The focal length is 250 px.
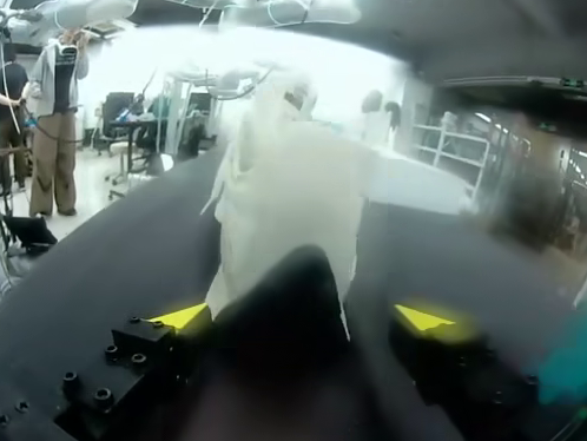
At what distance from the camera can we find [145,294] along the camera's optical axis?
0.147m

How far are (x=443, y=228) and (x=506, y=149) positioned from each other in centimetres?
326.4

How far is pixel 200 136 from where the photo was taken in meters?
3.784

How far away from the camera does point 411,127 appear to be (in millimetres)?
4726

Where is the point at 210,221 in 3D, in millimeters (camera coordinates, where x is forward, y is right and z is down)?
(273, -95, 1)

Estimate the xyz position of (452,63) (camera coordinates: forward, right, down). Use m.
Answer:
(3.309, 2.980, -3.001)

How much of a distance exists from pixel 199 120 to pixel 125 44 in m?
2.648

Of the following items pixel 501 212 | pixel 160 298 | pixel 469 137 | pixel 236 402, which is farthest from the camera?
pixel 469 137

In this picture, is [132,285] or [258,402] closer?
[258,402]

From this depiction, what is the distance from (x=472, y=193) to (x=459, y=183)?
3090 millimetres

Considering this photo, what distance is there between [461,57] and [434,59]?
0.779 meters

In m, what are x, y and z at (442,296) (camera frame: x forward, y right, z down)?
(0.206, 0.147, 0.076)

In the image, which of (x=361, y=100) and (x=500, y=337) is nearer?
(x=500, y=337)

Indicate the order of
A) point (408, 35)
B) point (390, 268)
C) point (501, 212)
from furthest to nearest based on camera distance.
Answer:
point (408, 35)
point (501, 212)
point (390, 268)

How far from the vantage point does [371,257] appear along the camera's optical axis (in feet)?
0.857

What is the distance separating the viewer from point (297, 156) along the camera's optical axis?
0.120 metres

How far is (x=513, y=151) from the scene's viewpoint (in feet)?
7.478

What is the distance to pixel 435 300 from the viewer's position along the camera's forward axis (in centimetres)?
20.0

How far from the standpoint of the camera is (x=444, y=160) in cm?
360.1

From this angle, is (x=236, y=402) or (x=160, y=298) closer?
(x=236, y=402)

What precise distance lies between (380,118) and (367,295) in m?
5.184

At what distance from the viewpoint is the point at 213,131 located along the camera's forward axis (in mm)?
3961

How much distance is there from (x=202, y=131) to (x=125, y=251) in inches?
165.93
